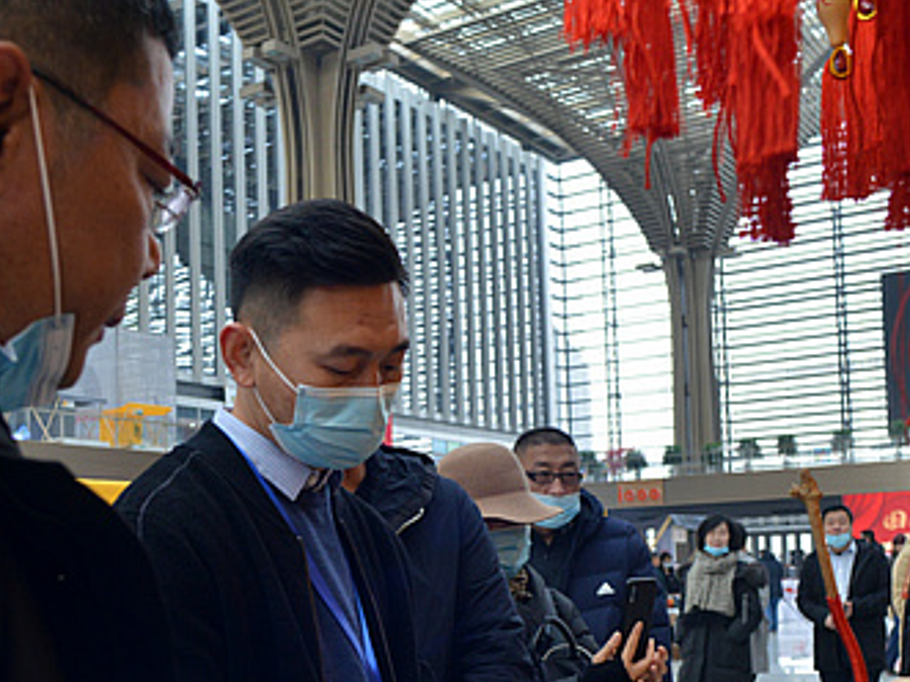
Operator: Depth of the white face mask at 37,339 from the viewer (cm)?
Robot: 67.8 cm
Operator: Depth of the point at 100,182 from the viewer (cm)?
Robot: 60.2 cm
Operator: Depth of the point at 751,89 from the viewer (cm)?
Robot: 60.0 cm
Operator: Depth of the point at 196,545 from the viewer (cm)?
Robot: 92.2 cm
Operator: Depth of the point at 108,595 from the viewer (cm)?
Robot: 54.4 cm
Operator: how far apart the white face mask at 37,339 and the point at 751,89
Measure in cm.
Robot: 34.9 cm
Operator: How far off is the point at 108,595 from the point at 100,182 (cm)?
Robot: 18.5 cm
